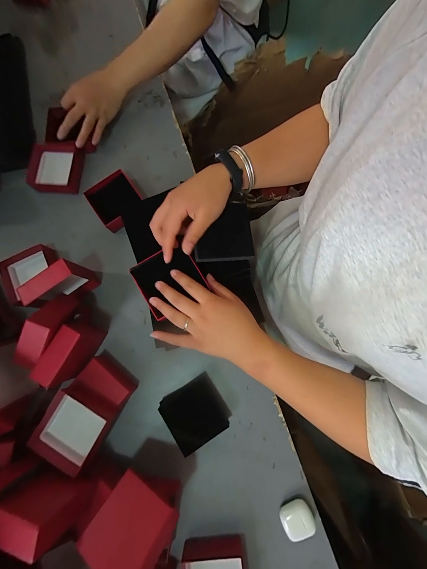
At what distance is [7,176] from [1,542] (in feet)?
2.007

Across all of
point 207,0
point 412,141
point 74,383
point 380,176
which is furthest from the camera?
point 207,0

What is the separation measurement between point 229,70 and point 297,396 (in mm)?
900

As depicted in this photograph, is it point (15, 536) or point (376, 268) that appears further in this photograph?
point (15, 536)

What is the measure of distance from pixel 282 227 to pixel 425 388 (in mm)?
302

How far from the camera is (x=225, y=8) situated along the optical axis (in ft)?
1.947

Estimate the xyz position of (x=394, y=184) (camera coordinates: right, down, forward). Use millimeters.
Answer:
(150, -83, 190)

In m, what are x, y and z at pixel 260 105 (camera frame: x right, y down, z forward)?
(0.180, -0.680, 0.873)

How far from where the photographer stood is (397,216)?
0.648 ft

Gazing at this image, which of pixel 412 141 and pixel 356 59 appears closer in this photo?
pixel 412 141

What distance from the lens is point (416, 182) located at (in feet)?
0.591

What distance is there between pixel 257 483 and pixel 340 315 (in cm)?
33.0

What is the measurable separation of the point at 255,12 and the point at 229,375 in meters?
0.935

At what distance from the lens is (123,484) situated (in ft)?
1.014

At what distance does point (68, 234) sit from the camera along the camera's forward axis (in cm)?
46.8

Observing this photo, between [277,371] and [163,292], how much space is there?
177 millimetres

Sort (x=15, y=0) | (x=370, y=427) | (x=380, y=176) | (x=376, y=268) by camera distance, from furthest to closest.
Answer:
1. (x=15, y=0)
2. (x=370, y=427)
3. (x=376, y=268)
4. (x=380, y=176)

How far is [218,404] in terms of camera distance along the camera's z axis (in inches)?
15.06

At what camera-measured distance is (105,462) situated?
0.361 meters

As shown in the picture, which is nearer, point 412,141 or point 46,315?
point 412,141

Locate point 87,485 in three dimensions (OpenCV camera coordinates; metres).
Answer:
(-0.177, 0.283, 0.324)

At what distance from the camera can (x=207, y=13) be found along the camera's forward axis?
0.439 m

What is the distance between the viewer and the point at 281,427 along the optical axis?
1.269 feet
